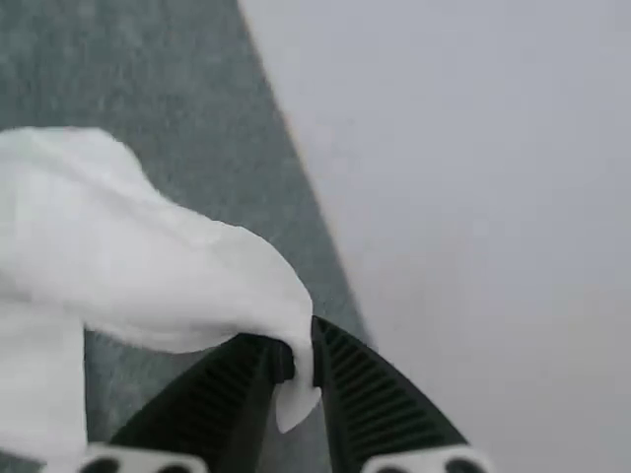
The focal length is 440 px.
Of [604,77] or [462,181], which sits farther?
[462,181]

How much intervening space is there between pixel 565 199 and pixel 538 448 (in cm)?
20.2

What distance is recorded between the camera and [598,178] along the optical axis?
0.286 metres

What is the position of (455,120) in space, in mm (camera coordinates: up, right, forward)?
(84, 94, 321)

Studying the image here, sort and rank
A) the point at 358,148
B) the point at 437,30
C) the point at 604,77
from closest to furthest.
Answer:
1. the point at 604,77
2. the point at 437,30
3. the point at 358,148

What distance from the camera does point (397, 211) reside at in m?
0.368

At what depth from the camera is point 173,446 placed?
0.079 m

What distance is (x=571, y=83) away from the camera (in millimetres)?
280

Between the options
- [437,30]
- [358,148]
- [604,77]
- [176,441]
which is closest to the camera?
[176,441]

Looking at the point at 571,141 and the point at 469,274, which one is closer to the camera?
the point at 571,141

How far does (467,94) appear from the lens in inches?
12.30

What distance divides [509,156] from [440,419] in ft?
0.862

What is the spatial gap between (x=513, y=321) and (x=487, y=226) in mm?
76

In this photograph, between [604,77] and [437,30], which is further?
[437,30]

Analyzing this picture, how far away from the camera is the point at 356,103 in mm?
358

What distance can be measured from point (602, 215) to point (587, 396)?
0.134m

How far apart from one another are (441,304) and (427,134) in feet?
0.459

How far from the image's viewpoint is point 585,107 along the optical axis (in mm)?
280

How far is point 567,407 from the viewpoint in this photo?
13.12 inches

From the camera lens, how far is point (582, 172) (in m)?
0.290

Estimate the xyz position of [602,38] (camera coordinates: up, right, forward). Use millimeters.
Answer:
(118, 166, 265)

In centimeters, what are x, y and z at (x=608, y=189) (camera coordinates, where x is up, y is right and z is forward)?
(3.0, 18.1, 28.5)

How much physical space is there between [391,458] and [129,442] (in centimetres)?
4.6
